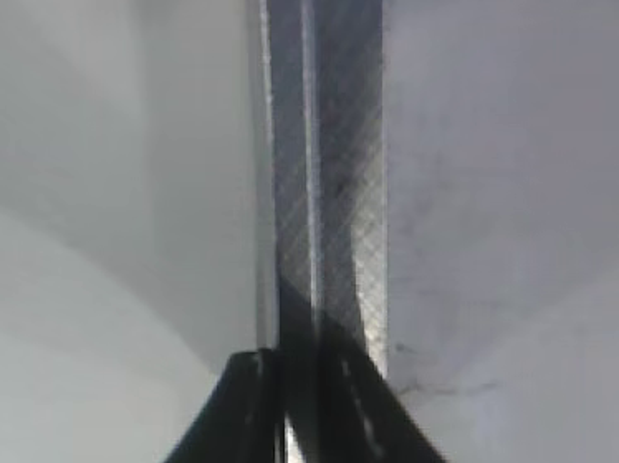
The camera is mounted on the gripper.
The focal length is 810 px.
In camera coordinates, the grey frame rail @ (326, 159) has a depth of 12 cm.
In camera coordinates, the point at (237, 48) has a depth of 11 cm.
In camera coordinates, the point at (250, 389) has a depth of 10 cm.
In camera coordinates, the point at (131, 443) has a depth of 14 cm.
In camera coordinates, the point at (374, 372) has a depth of 11 cm.
